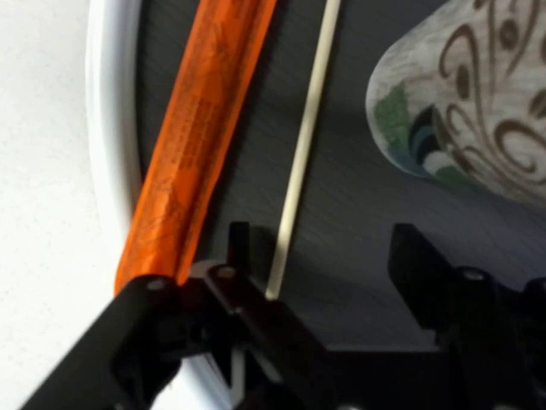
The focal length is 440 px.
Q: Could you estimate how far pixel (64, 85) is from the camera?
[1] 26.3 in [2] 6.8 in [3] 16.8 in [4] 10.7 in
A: 2
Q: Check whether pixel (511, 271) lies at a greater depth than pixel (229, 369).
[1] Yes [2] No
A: 1
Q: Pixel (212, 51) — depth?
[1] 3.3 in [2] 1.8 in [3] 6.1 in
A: 3
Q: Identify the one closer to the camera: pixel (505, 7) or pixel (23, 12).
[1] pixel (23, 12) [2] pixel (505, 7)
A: 2
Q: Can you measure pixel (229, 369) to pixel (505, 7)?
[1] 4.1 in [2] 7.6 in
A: 1
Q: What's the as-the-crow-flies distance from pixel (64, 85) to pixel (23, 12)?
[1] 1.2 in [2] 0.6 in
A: 1
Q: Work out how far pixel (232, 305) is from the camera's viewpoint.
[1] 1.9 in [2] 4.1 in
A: 2
